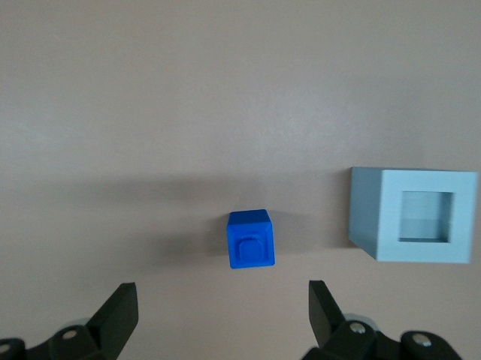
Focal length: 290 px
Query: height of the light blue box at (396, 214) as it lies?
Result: approximately 0.082 m
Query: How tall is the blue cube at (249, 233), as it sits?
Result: approximately 0.081 m
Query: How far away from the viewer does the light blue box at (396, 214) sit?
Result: approximately 0.279 m
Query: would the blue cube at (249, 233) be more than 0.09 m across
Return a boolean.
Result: false
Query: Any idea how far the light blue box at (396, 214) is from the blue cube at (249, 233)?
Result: approximately 0.143 m
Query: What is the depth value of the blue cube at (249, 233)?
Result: approximately 0.287 m
